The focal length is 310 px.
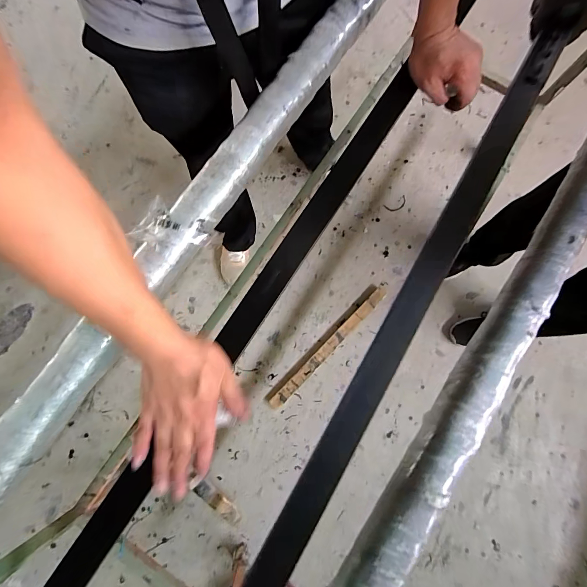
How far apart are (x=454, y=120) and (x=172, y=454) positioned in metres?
1.637

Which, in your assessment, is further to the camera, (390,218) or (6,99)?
(390,218)

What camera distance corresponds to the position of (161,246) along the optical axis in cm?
42.7

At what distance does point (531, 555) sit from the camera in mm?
1070

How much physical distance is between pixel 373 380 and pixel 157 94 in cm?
55.0

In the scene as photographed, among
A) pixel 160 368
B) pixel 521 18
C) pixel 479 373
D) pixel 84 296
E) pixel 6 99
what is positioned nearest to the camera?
pixel 6 99

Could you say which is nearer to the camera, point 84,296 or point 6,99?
point 6,99

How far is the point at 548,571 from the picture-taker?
105.3 cm

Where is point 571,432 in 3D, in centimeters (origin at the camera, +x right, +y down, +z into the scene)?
(98.5, 49.1, 109.8)

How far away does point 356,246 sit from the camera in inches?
48.61

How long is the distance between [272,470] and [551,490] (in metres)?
0.981

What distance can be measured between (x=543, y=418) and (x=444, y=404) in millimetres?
1054

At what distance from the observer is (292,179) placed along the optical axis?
129.2 cm

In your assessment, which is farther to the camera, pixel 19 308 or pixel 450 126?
pixel 450 126

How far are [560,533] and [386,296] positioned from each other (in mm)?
1002

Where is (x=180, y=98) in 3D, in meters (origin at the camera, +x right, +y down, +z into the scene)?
(-0.188, -0.323, 0.516)

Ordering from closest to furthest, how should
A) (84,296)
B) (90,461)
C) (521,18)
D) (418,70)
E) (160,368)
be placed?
(84,296), (160,368), (418,70), (90,461), (521,18)

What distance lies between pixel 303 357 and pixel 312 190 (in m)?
0.591

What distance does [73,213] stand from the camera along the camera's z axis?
0.261m

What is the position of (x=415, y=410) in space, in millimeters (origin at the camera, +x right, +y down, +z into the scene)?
(448, 431, 1143)

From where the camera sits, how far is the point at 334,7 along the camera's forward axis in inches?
19.52

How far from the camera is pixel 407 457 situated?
41.0 centimetres

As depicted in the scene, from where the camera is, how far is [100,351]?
0.412m
